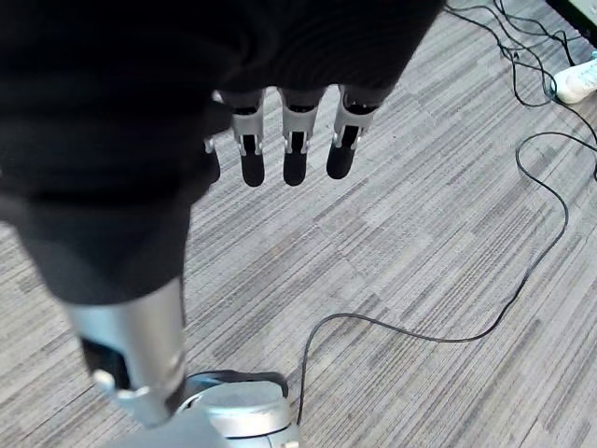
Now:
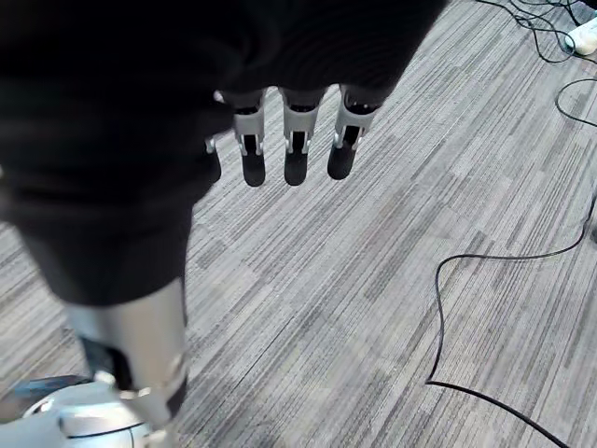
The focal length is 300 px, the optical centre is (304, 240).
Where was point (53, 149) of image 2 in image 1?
[115, 209]
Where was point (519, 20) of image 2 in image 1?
on the gripper
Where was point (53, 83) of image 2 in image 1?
[89, 130]
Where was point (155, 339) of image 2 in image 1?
[305, 415]
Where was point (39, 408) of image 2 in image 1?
out of view
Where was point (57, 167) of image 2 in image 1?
[126, 229]
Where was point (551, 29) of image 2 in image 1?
on the gripper
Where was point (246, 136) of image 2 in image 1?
on the gripper
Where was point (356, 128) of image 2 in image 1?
on the gripper
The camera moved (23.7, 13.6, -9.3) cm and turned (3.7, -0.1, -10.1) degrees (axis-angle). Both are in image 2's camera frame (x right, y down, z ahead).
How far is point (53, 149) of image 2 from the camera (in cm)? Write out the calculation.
In image 1: (115, 209)
Lens distortion: too large to triangulate
Depth by eye ≈ 81.1 cm
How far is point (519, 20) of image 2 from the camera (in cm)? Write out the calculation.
In image 1: it moves with the camera, so can't triangulate
Depth by eye ≈ 4.8 cm
